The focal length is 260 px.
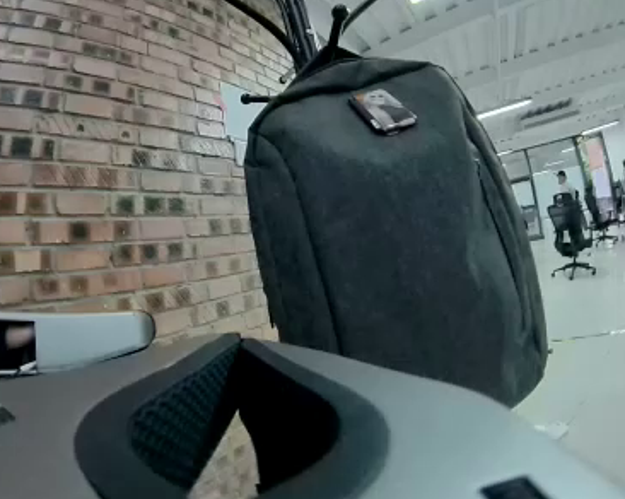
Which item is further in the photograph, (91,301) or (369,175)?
(91,301)

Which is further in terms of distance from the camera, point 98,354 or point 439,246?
point 439,246

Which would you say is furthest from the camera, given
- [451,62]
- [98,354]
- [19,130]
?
[451,62]

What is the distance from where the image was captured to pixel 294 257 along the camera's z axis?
0.702ft

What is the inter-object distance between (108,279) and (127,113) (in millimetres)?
420

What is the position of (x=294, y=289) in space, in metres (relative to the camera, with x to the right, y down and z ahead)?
(-0.014, 0.033, 0.214)

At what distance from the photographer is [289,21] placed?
14.18 inches

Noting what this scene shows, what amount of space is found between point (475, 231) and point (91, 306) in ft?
2.120

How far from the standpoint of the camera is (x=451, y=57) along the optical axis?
234.0cm

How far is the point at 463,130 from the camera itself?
225 mm

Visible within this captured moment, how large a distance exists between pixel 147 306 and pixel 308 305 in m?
0.502

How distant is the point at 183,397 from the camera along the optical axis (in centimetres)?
6.6

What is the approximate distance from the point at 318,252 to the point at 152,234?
510 mm

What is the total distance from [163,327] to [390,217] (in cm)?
58.7

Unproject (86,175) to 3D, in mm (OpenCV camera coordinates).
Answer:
(-487, -153, 404)

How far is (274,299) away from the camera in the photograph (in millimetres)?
226

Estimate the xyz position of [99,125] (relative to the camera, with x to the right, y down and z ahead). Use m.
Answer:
(-0.485, -0.284, 0.419)

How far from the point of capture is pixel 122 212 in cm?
47.7

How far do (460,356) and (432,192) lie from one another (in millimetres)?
131

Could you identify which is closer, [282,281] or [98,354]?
[98,354]

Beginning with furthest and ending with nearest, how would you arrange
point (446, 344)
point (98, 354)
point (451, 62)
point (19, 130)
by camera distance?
1. point (451, 62)
2. point (19, 130)
3. point (446, 344)
4. point (98, 354)

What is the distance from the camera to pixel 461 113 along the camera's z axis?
0.234 meters

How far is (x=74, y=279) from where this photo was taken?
38.9 centimetres
